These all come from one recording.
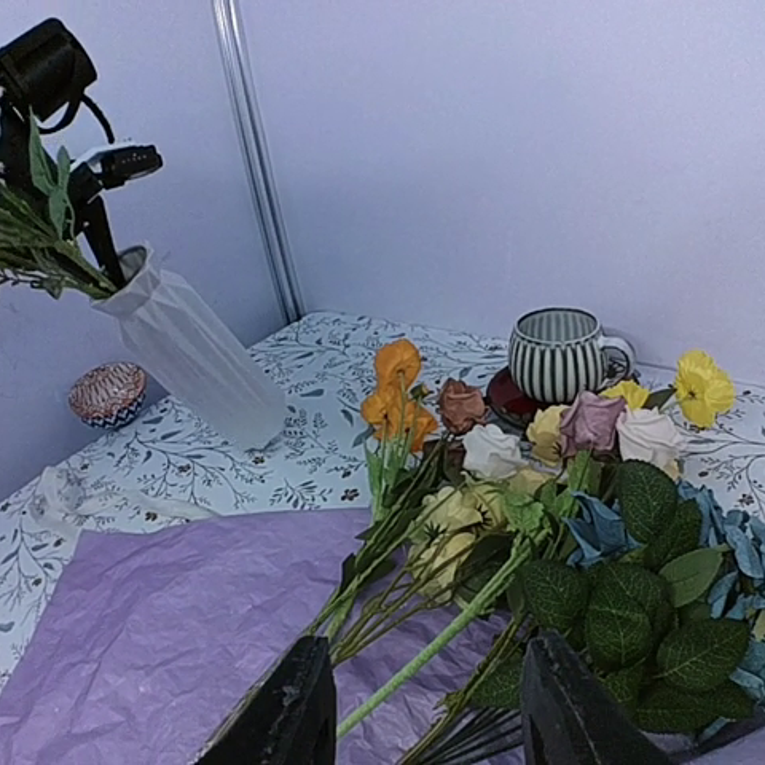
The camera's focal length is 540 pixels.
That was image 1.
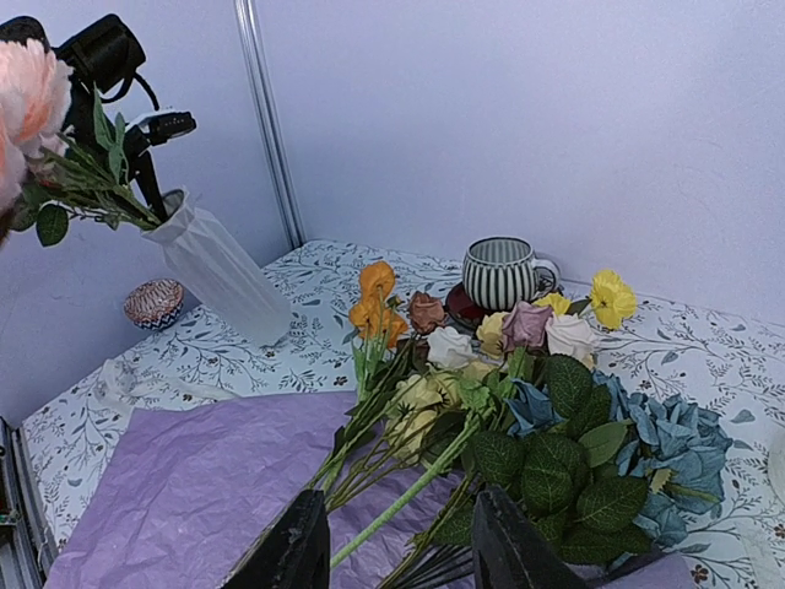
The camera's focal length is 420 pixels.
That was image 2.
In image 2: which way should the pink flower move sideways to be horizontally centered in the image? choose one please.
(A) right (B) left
(B)
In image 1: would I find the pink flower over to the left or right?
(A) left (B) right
(B)
